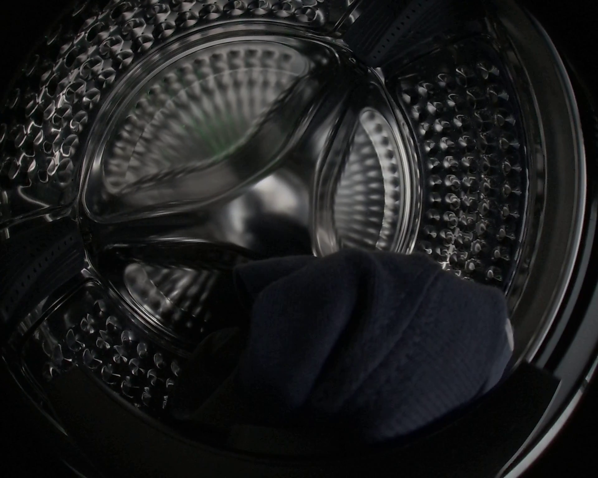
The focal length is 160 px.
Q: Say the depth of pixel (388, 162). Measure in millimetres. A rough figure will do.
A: 201 millimetres from the camera.
